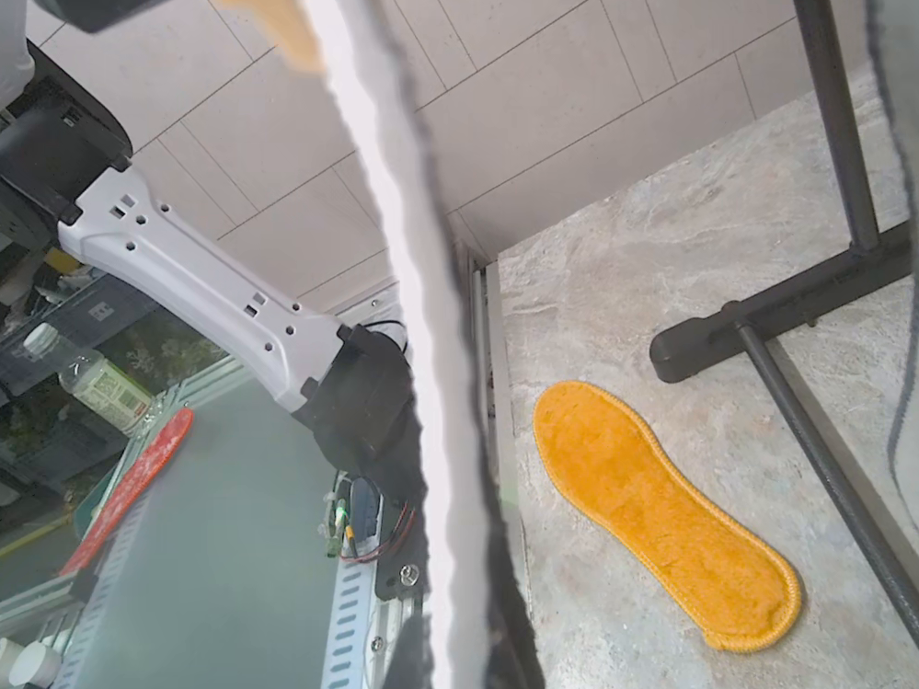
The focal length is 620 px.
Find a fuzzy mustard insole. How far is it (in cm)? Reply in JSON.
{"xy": [721, 572], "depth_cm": 36.7}
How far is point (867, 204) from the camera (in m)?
0.416
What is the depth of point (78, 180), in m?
0.433
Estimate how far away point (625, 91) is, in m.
0.681
